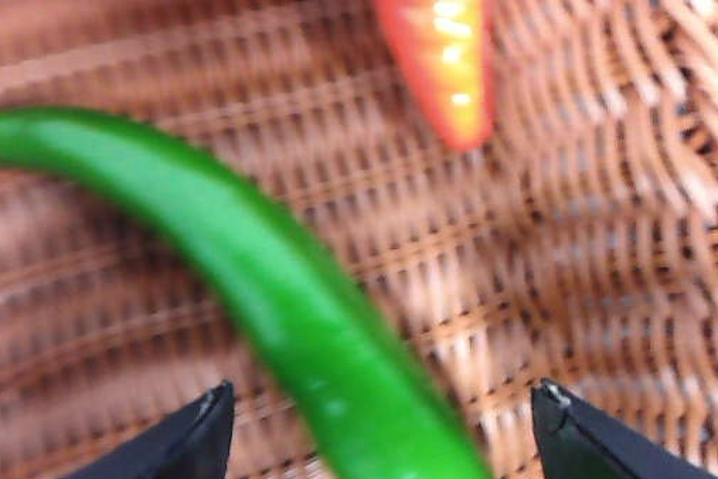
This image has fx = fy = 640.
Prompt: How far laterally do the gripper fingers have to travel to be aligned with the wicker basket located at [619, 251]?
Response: right 5.0 centimetres

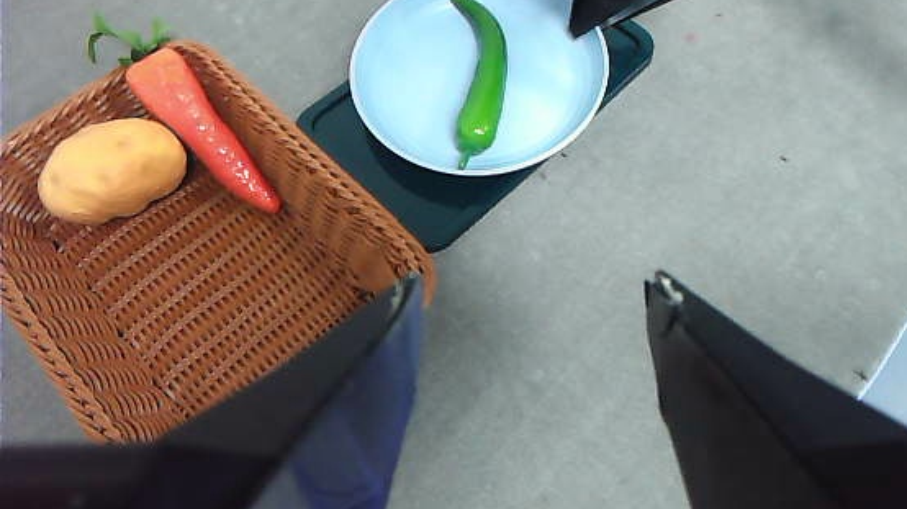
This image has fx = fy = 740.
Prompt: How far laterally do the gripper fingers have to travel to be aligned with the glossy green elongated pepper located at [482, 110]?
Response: left 4.1 centimetres

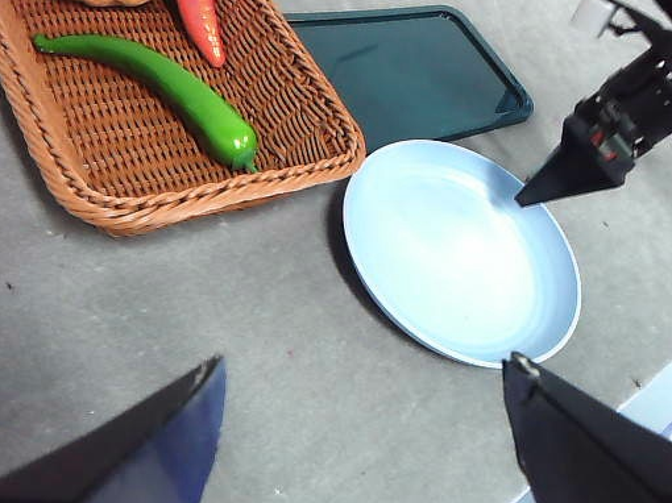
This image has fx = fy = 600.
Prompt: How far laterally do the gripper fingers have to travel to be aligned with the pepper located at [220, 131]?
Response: left 9.4 centimetres

